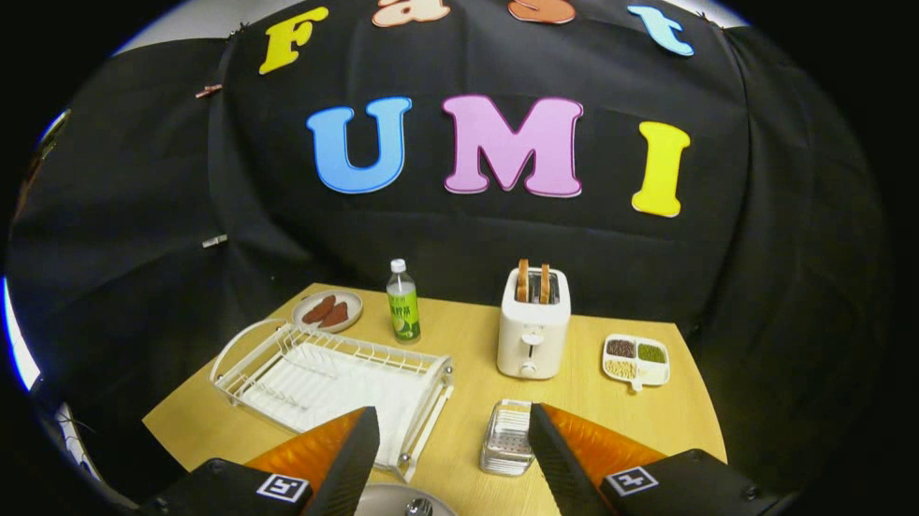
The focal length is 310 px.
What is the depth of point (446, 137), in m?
0.68
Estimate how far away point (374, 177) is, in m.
0.76
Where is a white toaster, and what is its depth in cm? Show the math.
Location: (534, 329)
Endpoints: (500, 315), (568, 327)
Size in the image = √((568 - 500)² + (327 - 315)²) = 69 px
Real size ≈ 11.7 cm
Depth = focal length × real size / size in the image = 310 × 11.7 / 69 = 52.6 cm
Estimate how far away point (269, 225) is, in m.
0.92
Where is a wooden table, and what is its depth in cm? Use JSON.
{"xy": [672, 410], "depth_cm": 41.2}
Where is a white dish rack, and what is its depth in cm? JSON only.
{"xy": [329, 381], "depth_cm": 53.4}
